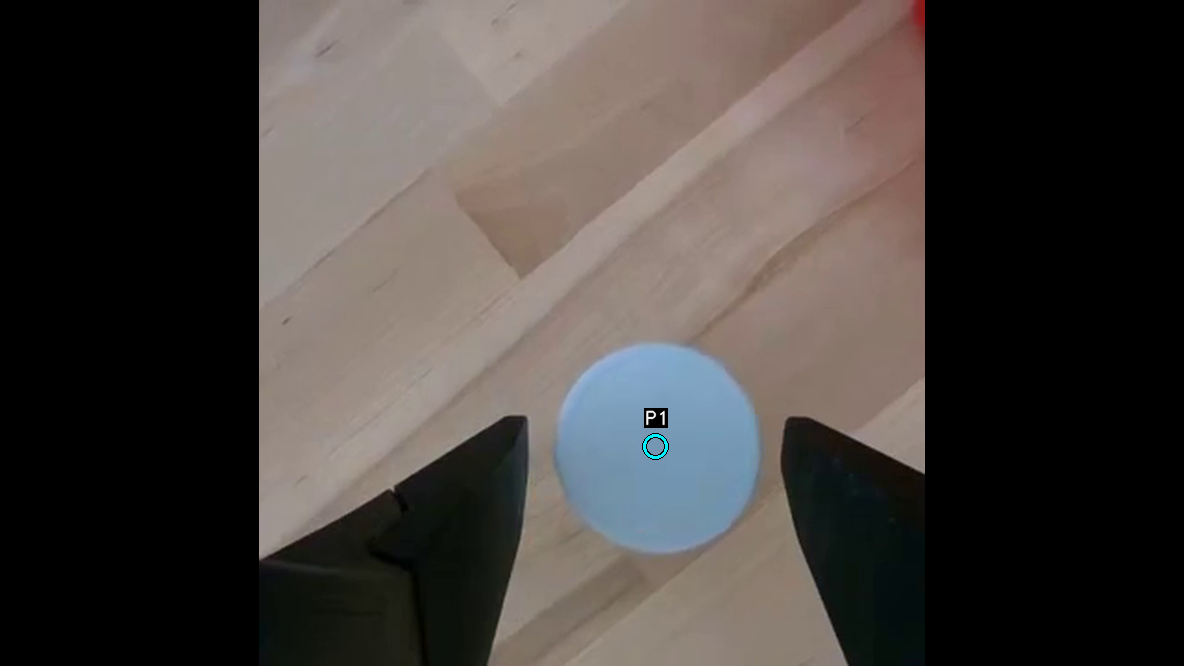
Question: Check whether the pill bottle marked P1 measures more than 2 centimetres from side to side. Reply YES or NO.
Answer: YES

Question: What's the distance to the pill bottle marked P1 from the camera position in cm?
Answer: 10 centimetres

